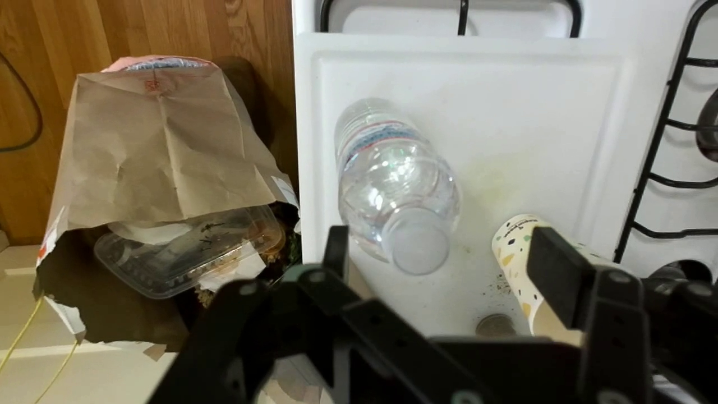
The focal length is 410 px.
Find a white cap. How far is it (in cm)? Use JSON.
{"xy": [415, 232], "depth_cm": 16.5}
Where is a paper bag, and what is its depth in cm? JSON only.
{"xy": [168, 160], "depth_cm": 51.6}
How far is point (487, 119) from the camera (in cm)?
35.3
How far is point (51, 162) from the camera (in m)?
1.32
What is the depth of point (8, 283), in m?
1.19
